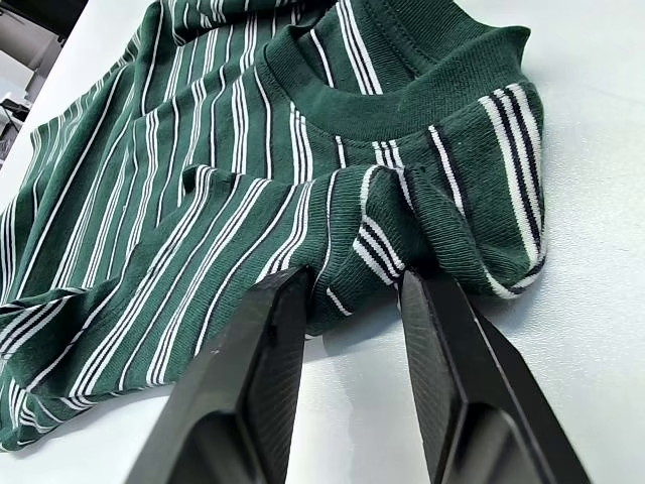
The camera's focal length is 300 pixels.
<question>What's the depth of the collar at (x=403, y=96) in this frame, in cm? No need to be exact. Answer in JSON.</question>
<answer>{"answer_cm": 12}</answer>
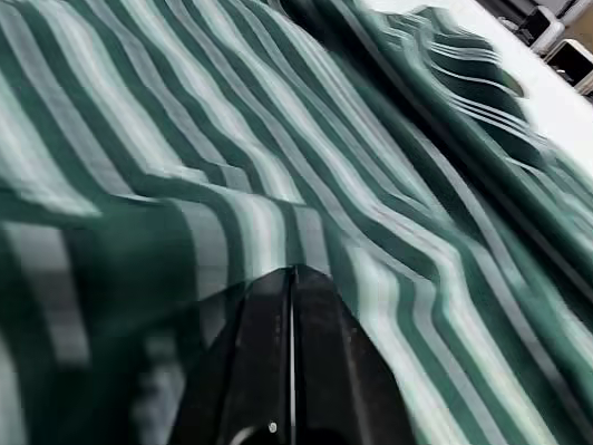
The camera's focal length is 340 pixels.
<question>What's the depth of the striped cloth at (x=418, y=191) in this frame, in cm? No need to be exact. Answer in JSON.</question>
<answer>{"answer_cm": 19}</answer>
